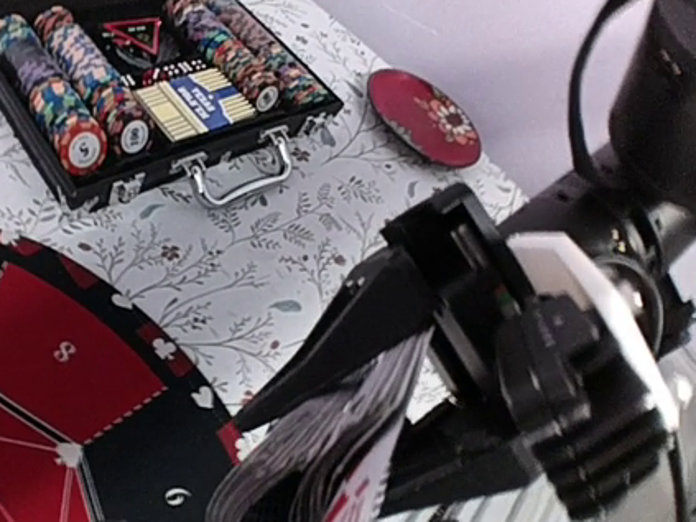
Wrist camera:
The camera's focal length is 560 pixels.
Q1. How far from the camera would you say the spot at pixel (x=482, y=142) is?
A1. It's about 75.9 cm away.

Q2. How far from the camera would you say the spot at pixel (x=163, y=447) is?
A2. It's about 30.8 cm away.

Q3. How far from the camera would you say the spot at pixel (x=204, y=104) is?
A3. It's about 45.0 cm away.

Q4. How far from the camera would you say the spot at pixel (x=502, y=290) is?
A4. It's about 16.6 cm away.

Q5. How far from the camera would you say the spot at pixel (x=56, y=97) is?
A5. It's about 35.9 cm away.

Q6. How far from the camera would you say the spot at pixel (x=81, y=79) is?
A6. It's about 38.6 cm away.

